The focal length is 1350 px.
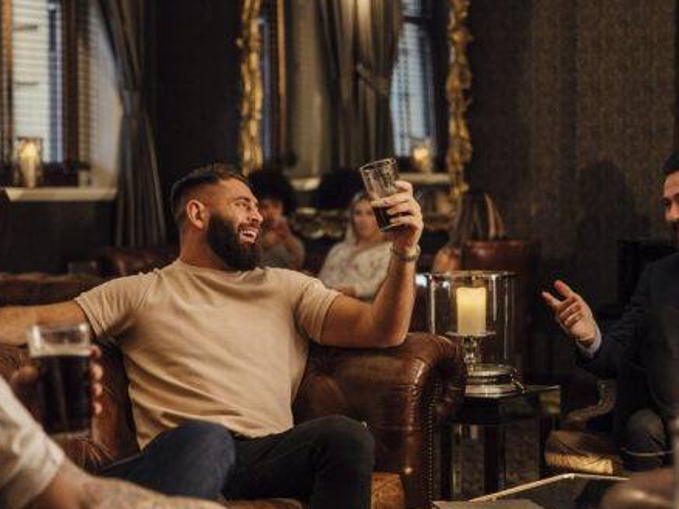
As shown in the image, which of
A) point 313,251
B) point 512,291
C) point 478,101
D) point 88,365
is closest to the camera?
point 88,365

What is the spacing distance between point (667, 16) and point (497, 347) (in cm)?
344

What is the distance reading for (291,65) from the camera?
7708 mm

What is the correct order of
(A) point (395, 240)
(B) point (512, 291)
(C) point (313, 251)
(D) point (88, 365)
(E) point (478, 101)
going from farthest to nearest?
(E) point (478, 101) → (C) point (313, 251) → (B) point (512, 291) → (A) point (395, 240) → (D) point (88, 365)

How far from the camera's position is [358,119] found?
25.7 ft

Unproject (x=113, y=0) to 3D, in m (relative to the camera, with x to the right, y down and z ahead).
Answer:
(-1.14, -1.28, 6.84)

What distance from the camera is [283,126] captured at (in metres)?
7.63

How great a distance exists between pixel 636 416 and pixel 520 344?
3557mm

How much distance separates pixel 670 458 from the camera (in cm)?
327

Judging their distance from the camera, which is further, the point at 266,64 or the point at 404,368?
the point at 266,64

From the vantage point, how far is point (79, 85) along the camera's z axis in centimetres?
701

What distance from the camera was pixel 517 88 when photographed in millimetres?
7727

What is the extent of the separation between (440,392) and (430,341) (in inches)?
5.5

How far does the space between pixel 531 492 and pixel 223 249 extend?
3.17 ft

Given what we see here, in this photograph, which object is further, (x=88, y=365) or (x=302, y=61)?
(x=302, y=61)

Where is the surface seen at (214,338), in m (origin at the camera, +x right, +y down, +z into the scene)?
(-0.30, 0.20, 3.21)

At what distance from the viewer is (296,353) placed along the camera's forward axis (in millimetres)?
3343

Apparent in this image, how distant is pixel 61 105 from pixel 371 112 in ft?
6.15

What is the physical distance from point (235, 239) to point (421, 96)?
5299mm

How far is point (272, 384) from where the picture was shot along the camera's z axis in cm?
323

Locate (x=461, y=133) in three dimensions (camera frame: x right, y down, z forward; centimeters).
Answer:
(71, -71, 792)

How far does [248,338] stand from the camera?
3.24 metres

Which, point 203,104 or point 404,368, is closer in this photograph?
point 404,368
